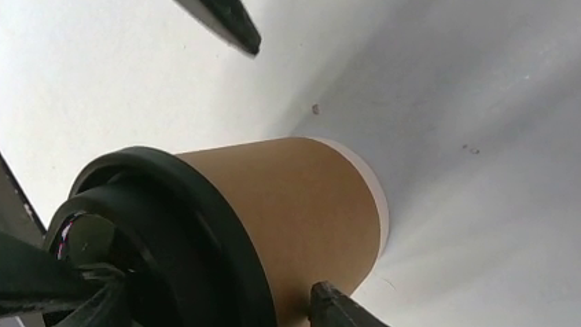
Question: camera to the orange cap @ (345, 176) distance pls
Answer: I can't tell, because I don't see any orange cap.

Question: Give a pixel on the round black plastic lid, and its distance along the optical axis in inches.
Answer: (242, 309), 5.1 in

